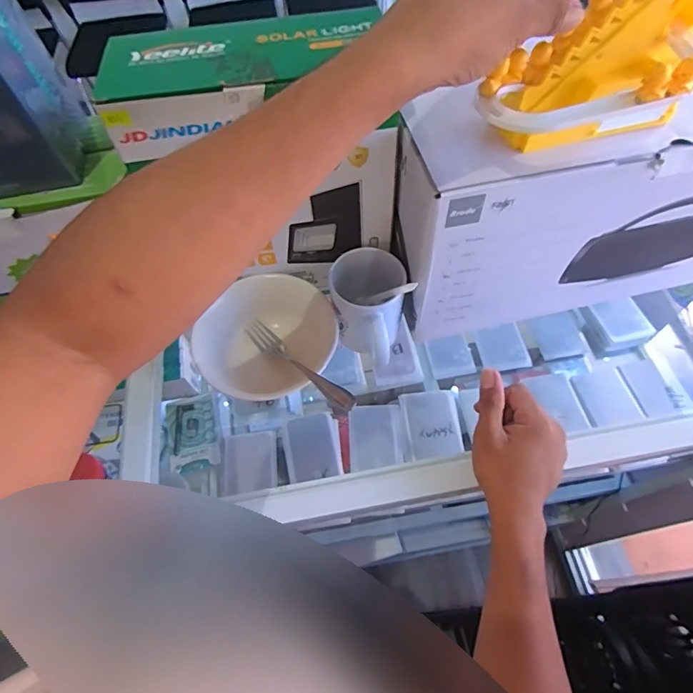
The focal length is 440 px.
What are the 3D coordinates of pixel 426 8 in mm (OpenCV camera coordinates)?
(43, -184, 239)

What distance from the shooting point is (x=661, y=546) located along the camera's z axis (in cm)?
144.5

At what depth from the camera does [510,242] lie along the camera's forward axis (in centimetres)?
40.1

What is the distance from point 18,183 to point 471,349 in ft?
2.23

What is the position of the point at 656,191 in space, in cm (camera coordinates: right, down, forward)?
(26.8, -13.4, 37.9)

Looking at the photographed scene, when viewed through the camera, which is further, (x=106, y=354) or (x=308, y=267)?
(x=308, y=267)

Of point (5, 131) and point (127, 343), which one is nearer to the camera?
point (127, 343)

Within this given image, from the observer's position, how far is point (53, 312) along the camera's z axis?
0.22 m

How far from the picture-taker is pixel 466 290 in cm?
45.5

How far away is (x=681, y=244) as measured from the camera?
1.533ft

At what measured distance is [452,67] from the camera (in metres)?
0.25

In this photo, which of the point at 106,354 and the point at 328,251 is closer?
the point at 106,354

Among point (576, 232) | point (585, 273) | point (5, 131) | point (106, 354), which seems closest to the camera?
point (106, 354)

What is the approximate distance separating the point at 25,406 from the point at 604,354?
83.6 cm

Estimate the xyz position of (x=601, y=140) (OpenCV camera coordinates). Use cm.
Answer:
(20.7, -16.7, 35.5)

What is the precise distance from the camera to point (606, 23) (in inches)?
11.62

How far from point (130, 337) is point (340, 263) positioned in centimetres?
27.1

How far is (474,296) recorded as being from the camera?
18.38 inches

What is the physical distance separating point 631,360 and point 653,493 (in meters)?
0.27

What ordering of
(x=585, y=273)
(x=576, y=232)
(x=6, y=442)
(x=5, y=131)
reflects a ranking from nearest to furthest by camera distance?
(x=6, y=442) < (x=5, y=131) < (x=576, y=232) < (x=585, y=273)

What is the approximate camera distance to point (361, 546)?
1.00 meters

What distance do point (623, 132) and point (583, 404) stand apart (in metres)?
0.48

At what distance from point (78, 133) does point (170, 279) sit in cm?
26.5
